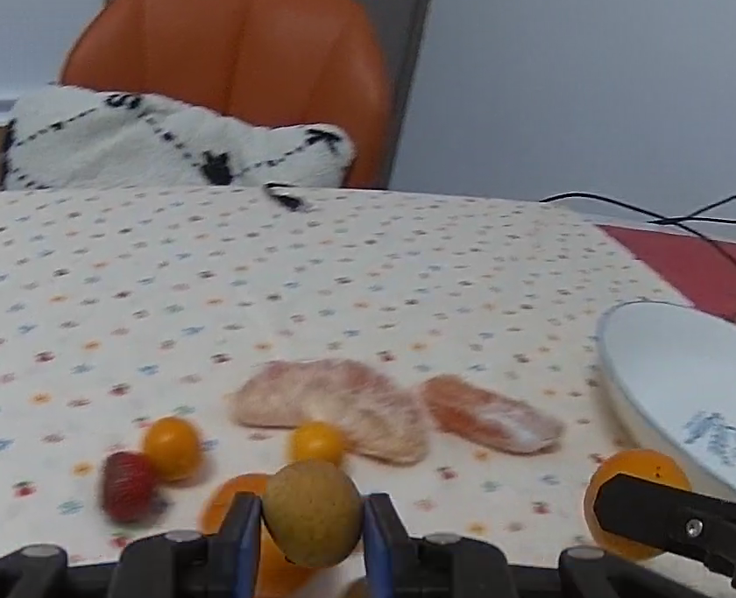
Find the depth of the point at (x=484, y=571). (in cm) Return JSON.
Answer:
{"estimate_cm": 9.1}
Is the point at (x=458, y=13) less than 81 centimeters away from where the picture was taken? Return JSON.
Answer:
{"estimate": false}
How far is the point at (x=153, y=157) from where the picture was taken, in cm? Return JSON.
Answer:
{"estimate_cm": 79.4}
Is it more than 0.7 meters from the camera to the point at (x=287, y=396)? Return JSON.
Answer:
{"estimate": false}
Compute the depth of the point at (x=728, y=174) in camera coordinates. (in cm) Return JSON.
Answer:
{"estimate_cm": 97.0}
